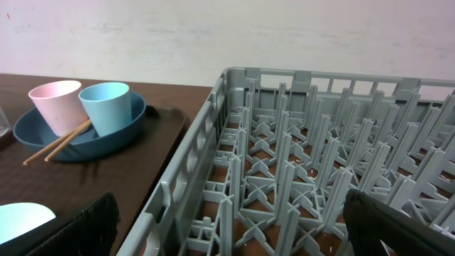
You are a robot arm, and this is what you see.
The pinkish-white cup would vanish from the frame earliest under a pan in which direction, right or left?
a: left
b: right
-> b
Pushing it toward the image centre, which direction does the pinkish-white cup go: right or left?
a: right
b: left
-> a
